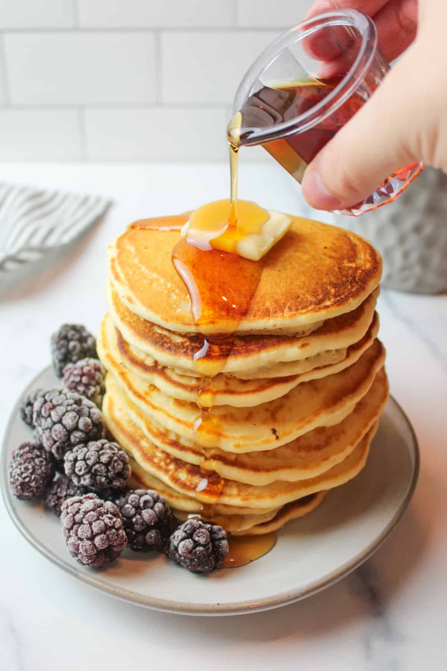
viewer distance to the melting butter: 0.381 meters
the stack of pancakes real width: 0.105 meters
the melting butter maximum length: 0.039 meters
